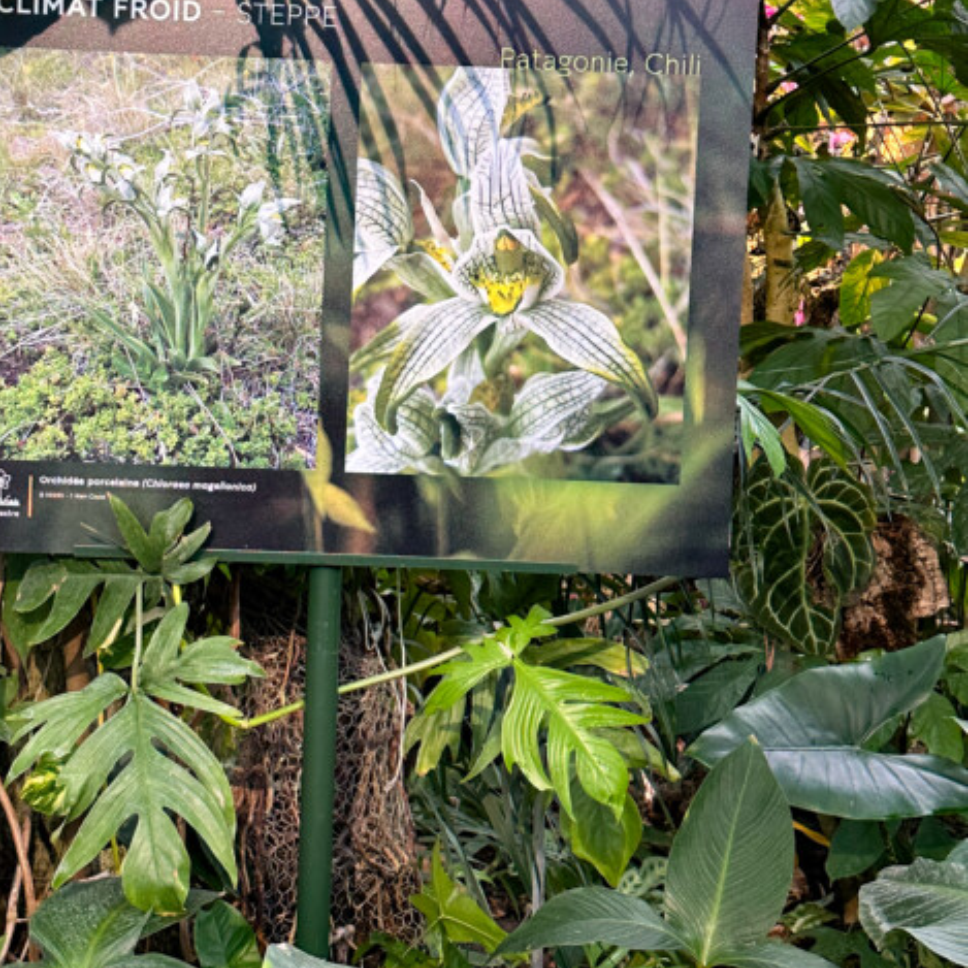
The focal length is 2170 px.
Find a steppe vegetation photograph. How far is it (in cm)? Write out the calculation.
Position in the image: (155, 259)
Opposite edges: (155, 56), (155, 465)
Size in the image = 465 - 56 = 409 px
True size ≈ 29.7 cm
Depth = focal length × true size / size in the image = 2170 × 29.7 / 409 = 157.6 cm
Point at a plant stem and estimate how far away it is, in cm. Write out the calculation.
Position in the image: (457, 651)
Opposite edges: (234, 725), (680, 581)
Size in the image = √((680 - 234)² + (725 - 581)²) = 469 px
True size ≈ 36.2 cm
Depth = focal length × true size / size in the image = 2170 × 36.2 / 469 = 167.5 cm
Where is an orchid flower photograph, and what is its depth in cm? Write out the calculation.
Position in the image: (521, 275)
Opposite edges: (508, 469), (533, 77)
Size in the image = √((533 - 508)² + (469 - 77)²) = 393 px
True size ≈ 28.6 cm
Depth = focal length × true size / size in the image = 2170 × 28.6 / 393 = 157.9 cm
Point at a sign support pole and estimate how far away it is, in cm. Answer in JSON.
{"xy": [327, 583], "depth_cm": 159.7}
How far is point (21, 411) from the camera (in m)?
1.577
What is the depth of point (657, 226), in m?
1.585
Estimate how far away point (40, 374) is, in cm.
157.7
